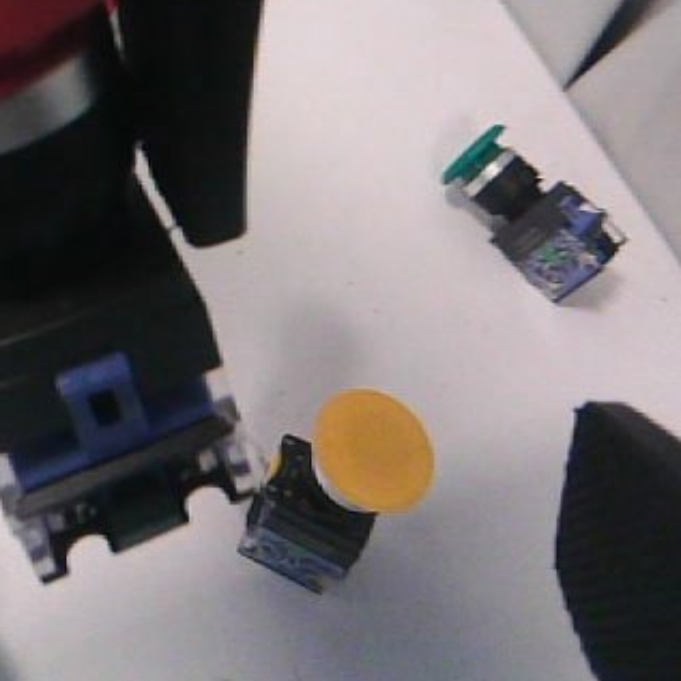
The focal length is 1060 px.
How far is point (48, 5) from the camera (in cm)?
8.5
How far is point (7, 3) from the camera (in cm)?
8.4
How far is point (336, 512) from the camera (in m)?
0.331
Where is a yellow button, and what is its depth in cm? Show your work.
Pixel: (372, 450)
Endpoints: (372, 389), (372, 510)
Size in the image = 510 - 389 = 121 px
True size ≈ 3.8 cm
Depth = focal length · true size / size in the image = 1060 · 3.8 / 121 = 33.3 cm
